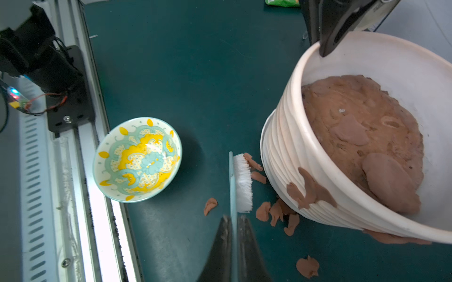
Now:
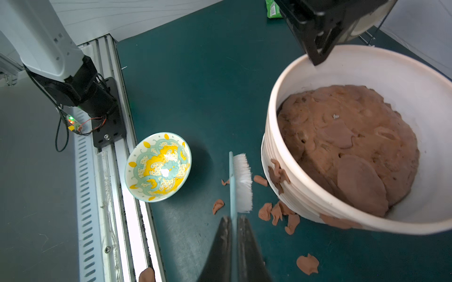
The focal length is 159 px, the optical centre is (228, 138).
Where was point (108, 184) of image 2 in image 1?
[69, 179]
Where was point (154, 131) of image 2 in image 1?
[133, 115]
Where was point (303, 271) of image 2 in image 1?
[303, 275]
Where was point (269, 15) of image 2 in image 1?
[267, 1]
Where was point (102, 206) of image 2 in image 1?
[58, 207]
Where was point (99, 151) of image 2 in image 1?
[56, 136]
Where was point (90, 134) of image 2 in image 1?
[44, 114]
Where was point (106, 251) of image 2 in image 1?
[63, 265]
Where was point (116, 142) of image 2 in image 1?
[80, 127]
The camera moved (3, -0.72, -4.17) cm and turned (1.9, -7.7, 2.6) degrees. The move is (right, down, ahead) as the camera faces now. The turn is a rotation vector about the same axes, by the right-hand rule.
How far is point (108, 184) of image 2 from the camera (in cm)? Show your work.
In image 1: (69, 179)
Lens distortion: small
Corrected for the turn = (69, 179) rotated by (-1.9, 7.7, -2.6) degrees = (108, 186)
Disparity in y = 186 - 184 = 2 px, too small to triangulate
Depth ≈ 33.9 cm
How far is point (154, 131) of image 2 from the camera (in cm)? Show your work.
In image 1: (133, 115)
Lens distortion: small
Corrected for the turn = (133, 115) rotated by (-1.9, 7.7, -2.6) degrees = (160, 125)
Disparity in x = 160 - 154 = 6 px, too small to triangulate
Depth ≈ 39.0 cm
